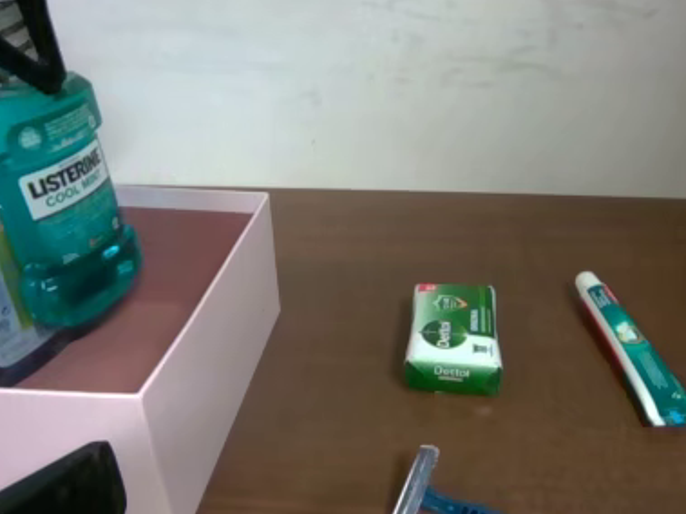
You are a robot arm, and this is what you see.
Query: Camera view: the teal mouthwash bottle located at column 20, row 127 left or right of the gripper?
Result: left
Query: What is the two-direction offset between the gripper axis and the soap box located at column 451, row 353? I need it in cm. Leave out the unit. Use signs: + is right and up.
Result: (+2.7, -12.4)
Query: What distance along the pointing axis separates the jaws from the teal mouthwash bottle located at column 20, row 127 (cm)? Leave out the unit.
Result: 20.7
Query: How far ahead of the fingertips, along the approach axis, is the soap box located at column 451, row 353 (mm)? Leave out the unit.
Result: 221
